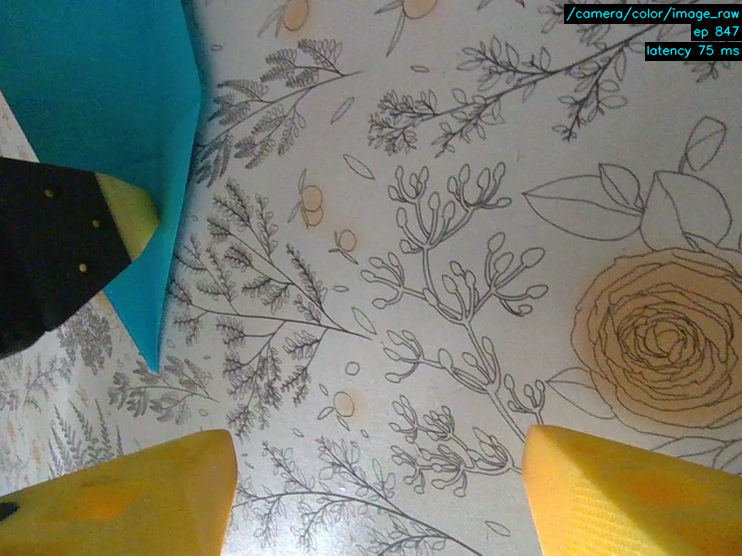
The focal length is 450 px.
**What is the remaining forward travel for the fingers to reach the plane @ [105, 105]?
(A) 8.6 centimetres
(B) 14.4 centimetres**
B

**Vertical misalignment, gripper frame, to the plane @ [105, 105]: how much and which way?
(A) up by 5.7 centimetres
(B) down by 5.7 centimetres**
A

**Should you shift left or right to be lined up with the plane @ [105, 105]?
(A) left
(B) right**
A

